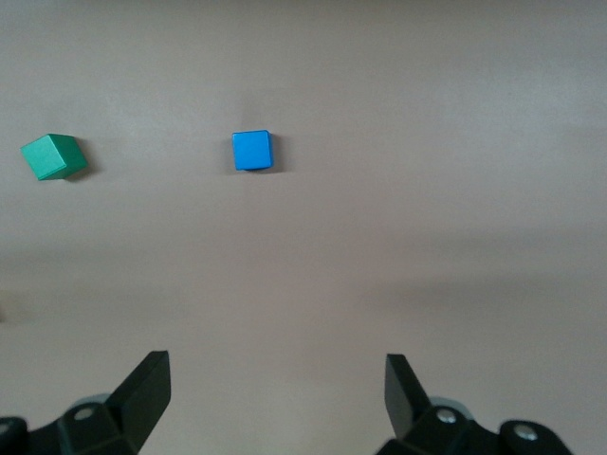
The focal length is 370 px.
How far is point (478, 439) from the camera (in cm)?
10.1
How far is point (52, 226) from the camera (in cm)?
57.1
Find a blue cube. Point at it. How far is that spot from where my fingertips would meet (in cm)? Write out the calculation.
Where the fingertips would meet: pixel (281, 362), depth ~ 16.4 cm
Blue cube: pixel (252, 150), depth ~ 49.0 cm
Forward = object depth - fingertip depth = 49.0 - 16.4 = 32.6 cm
Right of the fingertips ~ -6.0 cm
Down from the fingertips ~ -16.5 cm
Distance = sqrt(forward**2 + right**2 + down**2) = sqrt(32.6**2 + (-6.0)**2 + (-16.5)**2) = 37.0 cm
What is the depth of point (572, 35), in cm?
50.6
